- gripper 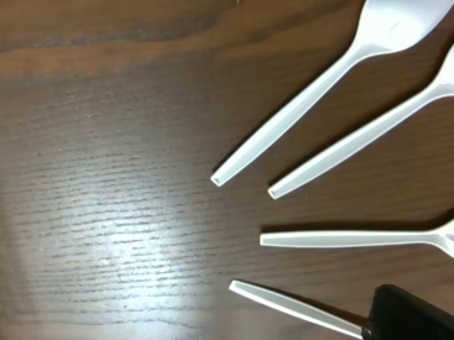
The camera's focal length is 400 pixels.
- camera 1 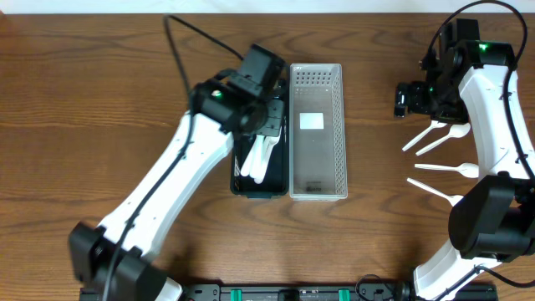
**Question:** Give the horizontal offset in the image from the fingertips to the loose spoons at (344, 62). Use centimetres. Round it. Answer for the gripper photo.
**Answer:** right: 9

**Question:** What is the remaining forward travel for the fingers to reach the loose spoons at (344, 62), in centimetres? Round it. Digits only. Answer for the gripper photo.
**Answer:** 14

